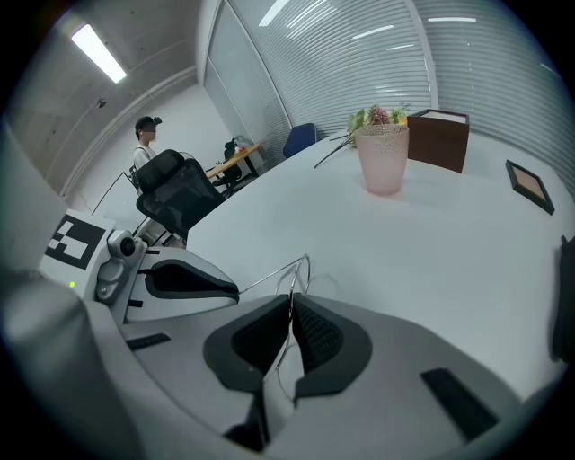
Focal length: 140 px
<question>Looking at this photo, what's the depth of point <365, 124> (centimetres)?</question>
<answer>32.5 centimetres</answer>
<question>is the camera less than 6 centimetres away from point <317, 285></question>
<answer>no</answer>
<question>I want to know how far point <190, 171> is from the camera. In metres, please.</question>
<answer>0.763 metres</answer>
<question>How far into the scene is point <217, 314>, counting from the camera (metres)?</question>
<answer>0.065 metres</answer>
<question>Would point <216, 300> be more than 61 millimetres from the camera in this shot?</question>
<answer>yes</answer>
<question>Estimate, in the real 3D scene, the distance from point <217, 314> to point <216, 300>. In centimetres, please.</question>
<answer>5.3 centimetres</answer>
